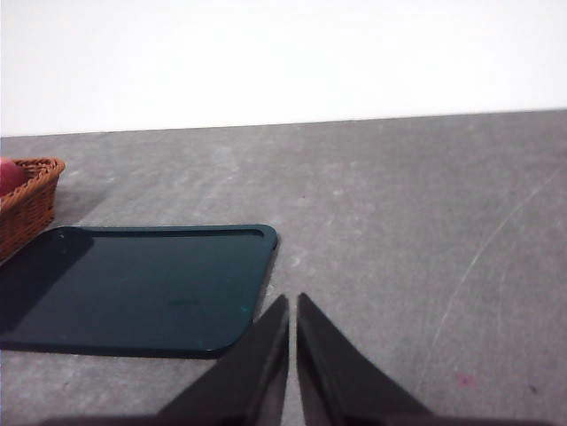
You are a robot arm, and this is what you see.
- Am I right that the surface at (533, 171) is closer to the camera than the surface at (476, 50), or not? Return a boolean.
- True
- Which is more close to camera, the surface at (446, 237) or the surface at (104, 50)?
- The surface at (446, 237)
- Depth comparison between the surface at (36, 346) and the surface at (114, 248): which is farther?
- The surface at (114, 248)
- Less than 20 in from the camera: is that where the surface at (137, 311) is? Return a boolean.
- True
